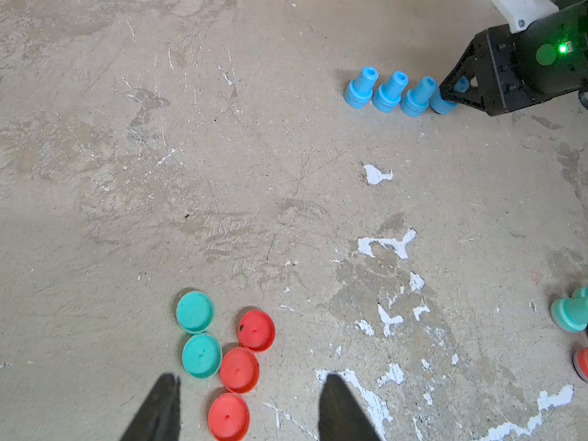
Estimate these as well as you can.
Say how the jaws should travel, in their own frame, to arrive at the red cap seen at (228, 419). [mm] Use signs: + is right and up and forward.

[-15, -158, +98]

